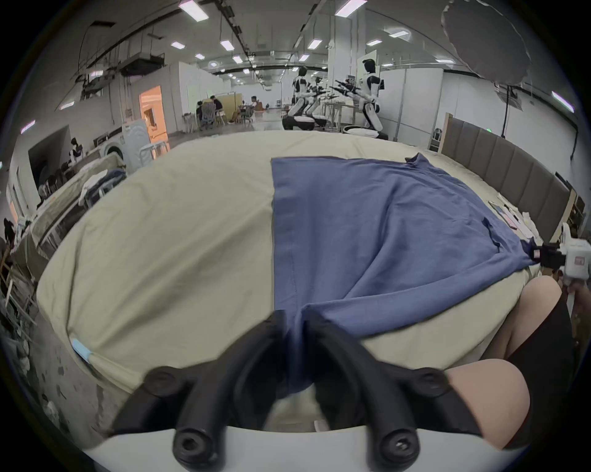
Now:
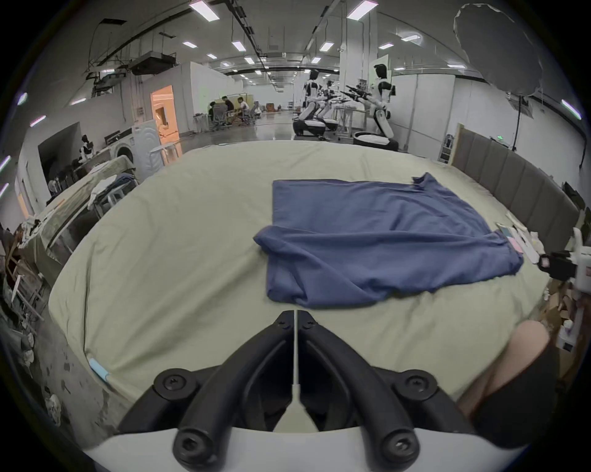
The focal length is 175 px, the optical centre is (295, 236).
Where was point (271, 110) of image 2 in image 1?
[259, 109]
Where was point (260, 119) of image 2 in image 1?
[249, 117]
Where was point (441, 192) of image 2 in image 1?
[434, 170]
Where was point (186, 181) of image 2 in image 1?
[182, 165]
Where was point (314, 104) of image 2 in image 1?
[303, 100]
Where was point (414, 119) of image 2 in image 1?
[403, 113]
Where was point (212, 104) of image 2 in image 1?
[200, 103]
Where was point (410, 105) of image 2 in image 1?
[398, 99]
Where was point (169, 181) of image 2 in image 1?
[163, 167]
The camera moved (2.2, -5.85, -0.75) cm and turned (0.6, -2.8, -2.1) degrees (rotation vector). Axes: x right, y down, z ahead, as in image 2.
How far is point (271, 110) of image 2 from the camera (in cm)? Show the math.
Match in image 1: (259, 109)
Lens distortion: too large to triangulate
Estimated depth ≈ 628.4 cm
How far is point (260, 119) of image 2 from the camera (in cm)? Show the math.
Match in image 1: (249, 117)
Lens distortion: too large to triangulate
Estimated depth ≈ 615.1 cm
